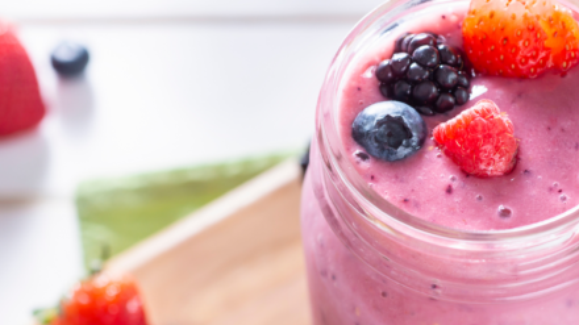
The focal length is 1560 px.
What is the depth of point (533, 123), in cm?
33.1
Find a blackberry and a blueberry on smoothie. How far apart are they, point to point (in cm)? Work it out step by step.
Blackberry: pixel (425, 74), depth ≈ 32.8 cm
Blueberry on smoothie: pixel (390, 130), depth ≈ 32.3 cm
Gap across the image ≈ 1.5 cm
Depth gap = 32.8 − 32.3 = 0.5 cm
Total distance = √(gap across the image² + depth gap²) = √(1.5² + 0.5²) = 1.6 cm
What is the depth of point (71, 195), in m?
0.514
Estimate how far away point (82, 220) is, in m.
0.496
